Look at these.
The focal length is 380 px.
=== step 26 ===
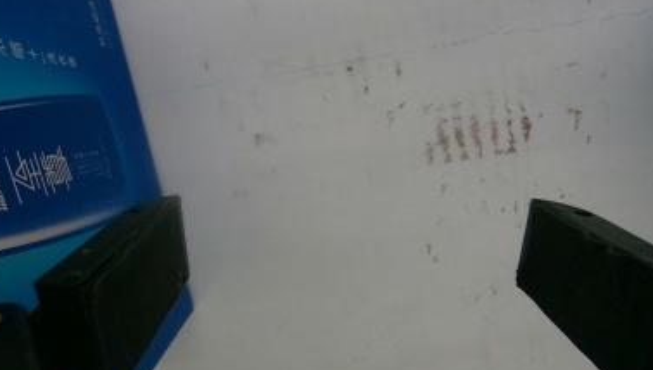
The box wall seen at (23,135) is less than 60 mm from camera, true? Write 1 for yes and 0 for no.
0
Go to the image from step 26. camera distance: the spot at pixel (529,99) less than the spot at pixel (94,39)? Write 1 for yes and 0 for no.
0
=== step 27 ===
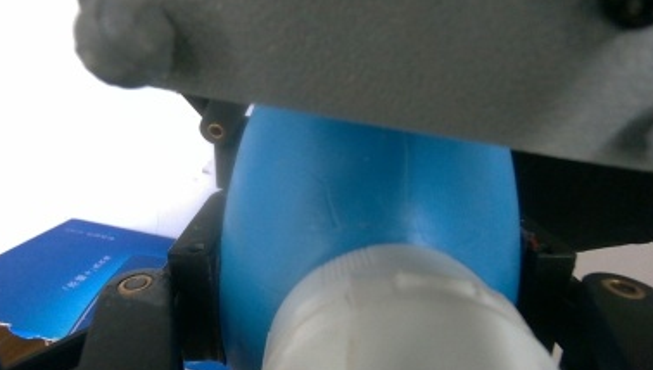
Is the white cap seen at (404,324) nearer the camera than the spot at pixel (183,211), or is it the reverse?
the white cap seen at (404,324)
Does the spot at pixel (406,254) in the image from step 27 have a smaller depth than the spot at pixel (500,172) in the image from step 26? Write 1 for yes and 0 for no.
1
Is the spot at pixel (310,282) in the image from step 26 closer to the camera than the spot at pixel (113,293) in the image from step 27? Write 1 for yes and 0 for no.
0
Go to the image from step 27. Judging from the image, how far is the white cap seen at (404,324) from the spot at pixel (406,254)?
14 mm
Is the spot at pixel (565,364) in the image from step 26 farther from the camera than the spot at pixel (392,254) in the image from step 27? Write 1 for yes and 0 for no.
1
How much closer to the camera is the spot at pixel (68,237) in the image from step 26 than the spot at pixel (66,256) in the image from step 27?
139 mm
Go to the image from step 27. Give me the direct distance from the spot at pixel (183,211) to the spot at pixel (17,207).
170 mm
